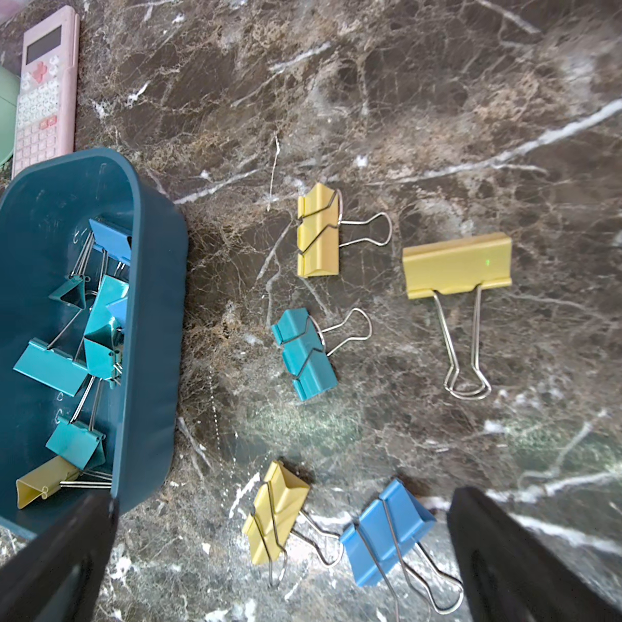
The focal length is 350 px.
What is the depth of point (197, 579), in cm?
25.1
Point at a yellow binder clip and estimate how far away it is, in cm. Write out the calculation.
Location: (455, 266)
Edge pixels: (455, 240), (479, 399)
Size in pixels = √((479 - 455)² + (399 - 240)²) = 161 px
Actual size ≈ 8.1 cm
Depth = focal length · actual size / size in pixels = 350 · 8.1 / 161 = 17.6 cm
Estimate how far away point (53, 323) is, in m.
0.32
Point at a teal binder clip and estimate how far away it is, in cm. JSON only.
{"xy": [75, 441], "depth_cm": 28.8}
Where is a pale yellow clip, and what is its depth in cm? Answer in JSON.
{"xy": [40, 482], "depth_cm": 25.4}
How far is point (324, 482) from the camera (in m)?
0.22
